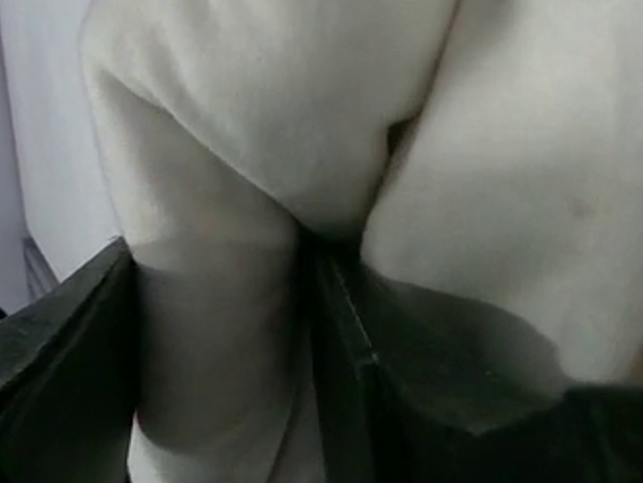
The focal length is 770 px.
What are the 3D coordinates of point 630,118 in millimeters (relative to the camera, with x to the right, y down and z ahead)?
(35, -14, 88)

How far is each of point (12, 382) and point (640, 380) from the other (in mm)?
74

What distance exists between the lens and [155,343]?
0.12 m

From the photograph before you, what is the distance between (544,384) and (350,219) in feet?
0.12

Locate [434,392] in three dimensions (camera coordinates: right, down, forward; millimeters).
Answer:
(11, 15, 78)

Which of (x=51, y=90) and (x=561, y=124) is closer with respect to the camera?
(x=561, y=124)

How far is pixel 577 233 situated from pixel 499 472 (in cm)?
5.7

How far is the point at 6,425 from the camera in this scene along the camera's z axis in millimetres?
69

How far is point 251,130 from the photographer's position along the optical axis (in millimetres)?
105

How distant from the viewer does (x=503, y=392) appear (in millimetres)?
80

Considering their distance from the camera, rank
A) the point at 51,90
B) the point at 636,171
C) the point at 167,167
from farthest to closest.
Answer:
the point at 51,90, the point at 167,167, the point at 636,171

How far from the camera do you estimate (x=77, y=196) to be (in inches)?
16.83

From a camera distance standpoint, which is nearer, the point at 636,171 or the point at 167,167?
the point at 636,171

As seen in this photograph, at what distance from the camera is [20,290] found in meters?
0.70

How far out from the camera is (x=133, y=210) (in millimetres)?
116

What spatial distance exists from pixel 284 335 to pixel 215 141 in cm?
4.0

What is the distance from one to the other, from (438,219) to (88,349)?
0.05m

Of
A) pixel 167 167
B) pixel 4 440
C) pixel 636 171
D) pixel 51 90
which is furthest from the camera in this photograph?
pixel 51 90

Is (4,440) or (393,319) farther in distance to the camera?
(393,319)

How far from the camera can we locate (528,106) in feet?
0.32

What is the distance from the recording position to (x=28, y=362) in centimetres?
8.3

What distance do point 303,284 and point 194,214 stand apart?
2.8cm

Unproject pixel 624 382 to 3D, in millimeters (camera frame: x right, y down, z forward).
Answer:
(38, 17, 102)
